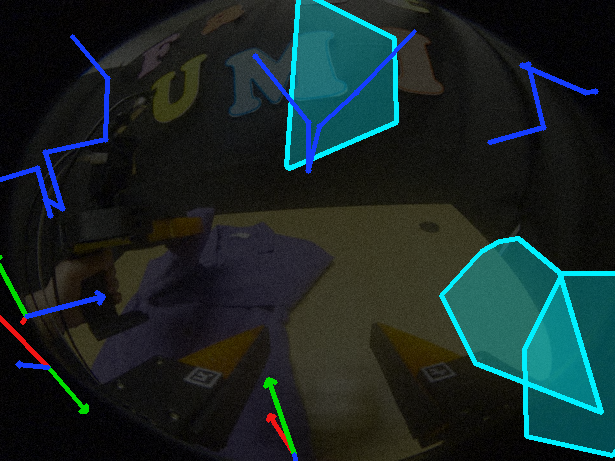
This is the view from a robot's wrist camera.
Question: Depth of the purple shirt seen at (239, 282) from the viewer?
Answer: roughly 13.7 in

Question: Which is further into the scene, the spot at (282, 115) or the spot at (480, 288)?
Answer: the spot at (282, 115)

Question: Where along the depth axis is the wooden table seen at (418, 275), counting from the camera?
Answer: roughly 12.1 in

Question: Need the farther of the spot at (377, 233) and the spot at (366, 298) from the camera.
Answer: the spot at (377, 233)

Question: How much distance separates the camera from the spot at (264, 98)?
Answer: roughly 17.5 in

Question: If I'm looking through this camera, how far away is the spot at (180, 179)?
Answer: roughly 25.3 in

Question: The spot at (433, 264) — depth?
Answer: roughly 12.6 in

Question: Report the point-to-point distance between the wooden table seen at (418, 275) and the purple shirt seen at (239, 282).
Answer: roughly 12.5 in

